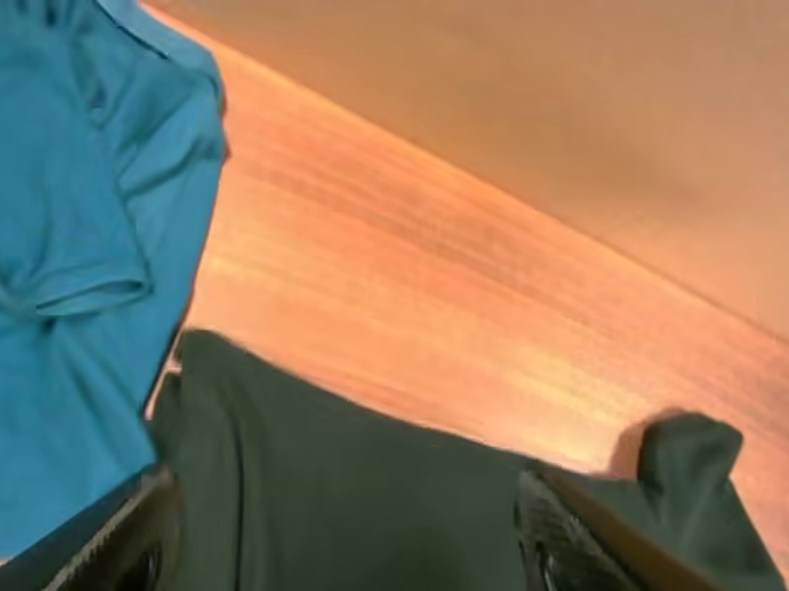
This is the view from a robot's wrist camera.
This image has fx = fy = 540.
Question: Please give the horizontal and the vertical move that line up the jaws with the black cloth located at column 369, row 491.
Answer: 0.4 inches right, 8.1 inches down

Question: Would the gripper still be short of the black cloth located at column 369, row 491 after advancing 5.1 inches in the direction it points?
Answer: Yes

